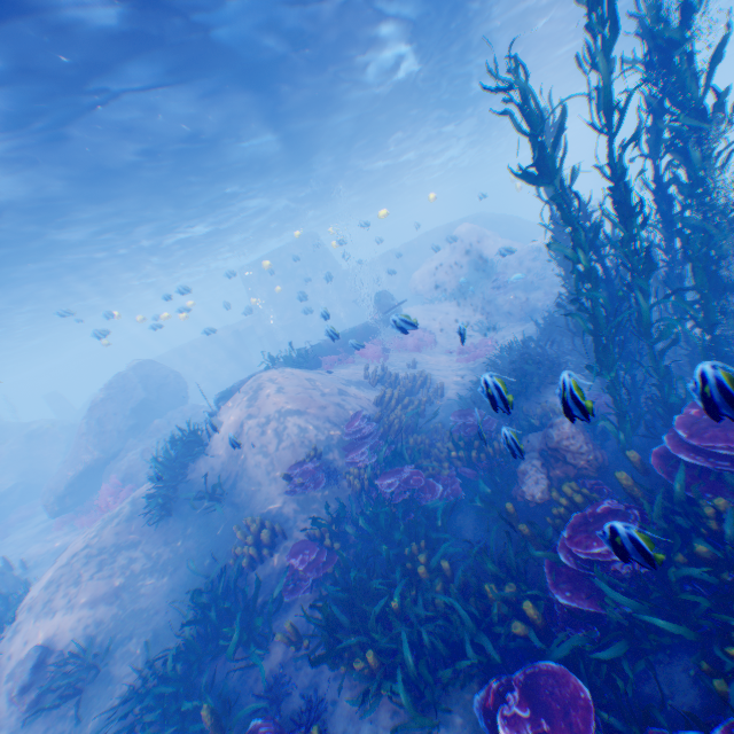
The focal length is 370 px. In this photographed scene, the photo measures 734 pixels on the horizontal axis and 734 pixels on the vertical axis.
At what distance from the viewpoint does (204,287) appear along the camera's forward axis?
5706 cm

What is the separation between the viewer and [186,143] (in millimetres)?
14172

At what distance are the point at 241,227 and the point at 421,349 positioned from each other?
20140mm

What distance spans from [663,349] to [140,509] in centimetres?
1350

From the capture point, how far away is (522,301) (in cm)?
2019

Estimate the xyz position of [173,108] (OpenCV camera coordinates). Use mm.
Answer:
(-6204, -8302, 11781)

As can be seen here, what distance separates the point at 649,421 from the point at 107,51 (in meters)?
14.7

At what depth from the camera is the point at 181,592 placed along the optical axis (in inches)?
335

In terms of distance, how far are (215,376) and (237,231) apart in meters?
14.0

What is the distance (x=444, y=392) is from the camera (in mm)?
14000

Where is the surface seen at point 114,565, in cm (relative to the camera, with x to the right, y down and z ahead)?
(-647, 509, 939)

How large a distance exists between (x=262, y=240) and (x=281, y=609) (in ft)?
123

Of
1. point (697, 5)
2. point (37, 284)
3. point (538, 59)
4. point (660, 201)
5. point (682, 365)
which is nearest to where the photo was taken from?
point (697, 5)

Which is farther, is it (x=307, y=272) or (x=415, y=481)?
(x=307, y=272)

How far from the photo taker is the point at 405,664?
5586mm

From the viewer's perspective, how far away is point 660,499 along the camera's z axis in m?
5.23

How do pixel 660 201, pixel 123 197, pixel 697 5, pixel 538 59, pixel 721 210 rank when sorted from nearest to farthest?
pixel 697 5 < pixel 721 210 < pixel 660 201 < pixel 123 197 < pixel 538 59

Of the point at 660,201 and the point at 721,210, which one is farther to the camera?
the point at 660,201

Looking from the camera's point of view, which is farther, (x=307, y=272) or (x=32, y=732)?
(x=307, y=272)

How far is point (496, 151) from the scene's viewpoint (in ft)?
146

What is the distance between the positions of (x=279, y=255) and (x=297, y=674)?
3613 cm

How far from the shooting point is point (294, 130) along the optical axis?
16.8 metres

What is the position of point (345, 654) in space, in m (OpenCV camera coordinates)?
(-0.35, 4.78, 6.10)
